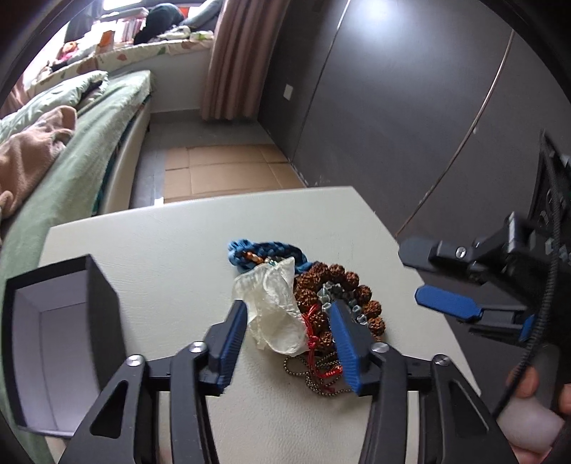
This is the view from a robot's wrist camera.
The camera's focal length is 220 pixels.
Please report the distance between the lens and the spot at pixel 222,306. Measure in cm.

17.2 cm

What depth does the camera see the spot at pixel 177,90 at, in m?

1.106 m

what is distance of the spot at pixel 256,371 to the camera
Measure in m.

0.146 m

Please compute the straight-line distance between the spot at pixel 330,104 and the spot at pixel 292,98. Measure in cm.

37.3 cm

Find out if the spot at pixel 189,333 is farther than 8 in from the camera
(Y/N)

N

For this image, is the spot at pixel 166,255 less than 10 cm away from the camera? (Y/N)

N

